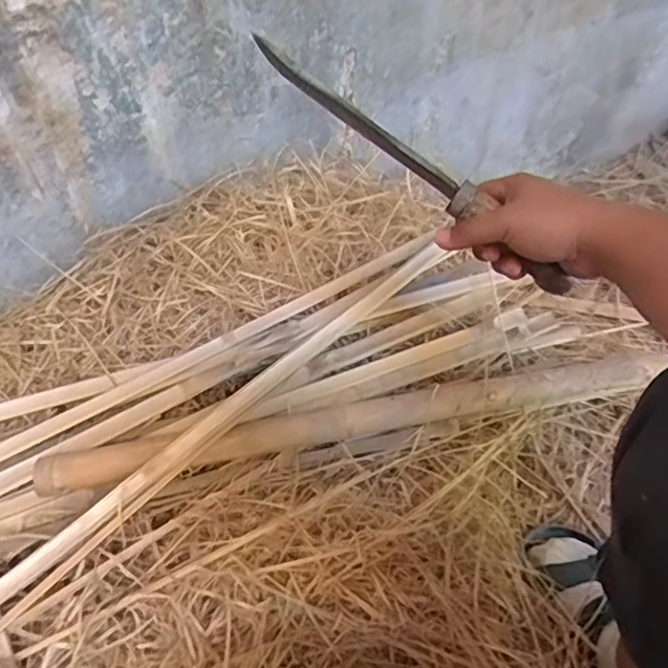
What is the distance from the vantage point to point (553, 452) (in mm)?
802

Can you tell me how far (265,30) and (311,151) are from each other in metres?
0.175

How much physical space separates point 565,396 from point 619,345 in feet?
0.518

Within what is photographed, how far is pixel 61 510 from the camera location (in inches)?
26.84

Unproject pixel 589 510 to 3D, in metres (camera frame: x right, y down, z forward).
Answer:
(0.330, 0.227, 0.768)

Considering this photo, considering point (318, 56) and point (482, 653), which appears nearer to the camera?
point (482, 653)

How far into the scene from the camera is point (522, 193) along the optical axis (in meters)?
0.447

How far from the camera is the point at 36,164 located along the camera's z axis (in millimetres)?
673

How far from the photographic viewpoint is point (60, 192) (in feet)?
2.332

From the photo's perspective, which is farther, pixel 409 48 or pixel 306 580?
pixel 409 48

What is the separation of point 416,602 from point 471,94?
0.711m

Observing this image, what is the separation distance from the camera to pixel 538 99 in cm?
99.0

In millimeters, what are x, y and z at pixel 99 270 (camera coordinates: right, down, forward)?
(-303, -82, 775)

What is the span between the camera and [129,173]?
740mm

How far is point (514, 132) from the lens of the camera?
3.285 feet

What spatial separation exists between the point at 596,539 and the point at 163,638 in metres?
0.527

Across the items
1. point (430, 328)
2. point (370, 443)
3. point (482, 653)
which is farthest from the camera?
point (430, 328)

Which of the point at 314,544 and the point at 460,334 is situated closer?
the point at 314,544

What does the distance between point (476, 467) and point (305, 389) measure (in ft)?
0.753

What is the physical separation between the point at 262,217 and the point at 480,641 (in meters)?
0.545

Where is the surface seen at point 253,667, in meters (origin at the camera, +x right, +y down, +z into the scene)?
(-0.083, 0.343, 0.614)

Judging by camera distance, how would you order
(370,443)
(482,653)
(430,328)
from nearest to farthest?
(482,653) → (370,443) → (430,328)

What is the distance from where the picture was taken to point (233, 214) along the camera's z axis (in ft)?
2.541
